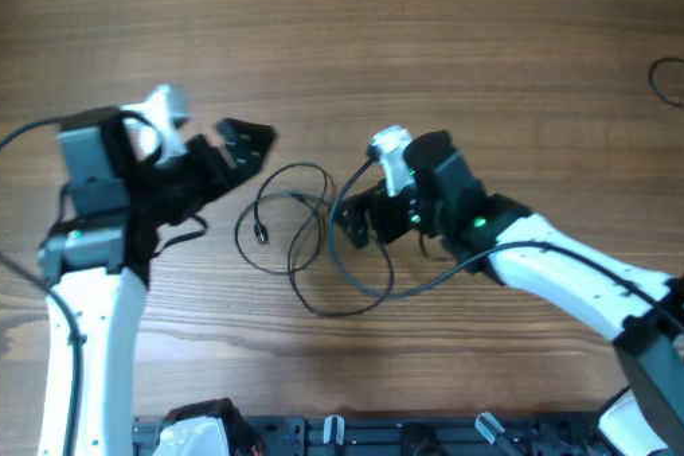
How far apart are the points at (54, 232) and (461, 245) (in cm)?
37.6
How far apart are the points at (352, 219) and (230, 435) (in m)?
0.282
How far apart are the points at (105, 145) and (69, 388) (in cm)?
20.7
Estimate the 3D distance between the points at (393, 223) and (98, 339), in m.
0.378
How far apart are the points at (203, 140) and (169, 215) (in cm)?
8.3
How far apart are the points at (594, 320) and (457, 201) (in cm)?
19.7
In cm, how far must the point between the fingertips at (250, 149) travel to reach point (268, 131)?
5.4
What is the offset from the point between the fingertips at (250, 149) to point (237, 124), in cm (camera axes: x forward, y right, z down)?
-8.9, 0.6, -1.8
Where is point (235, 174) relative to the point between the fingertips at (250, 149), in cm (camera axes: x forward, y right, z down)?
-8.7, 0.4, 3.4
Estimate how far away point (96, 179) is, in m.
0.537
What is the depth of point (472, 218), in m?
0.667
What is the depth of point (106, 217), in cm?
51.7
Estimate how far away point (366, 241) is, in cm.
76.2
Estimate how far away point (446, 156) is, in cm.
62.7
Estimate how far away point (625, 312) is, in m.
0.462
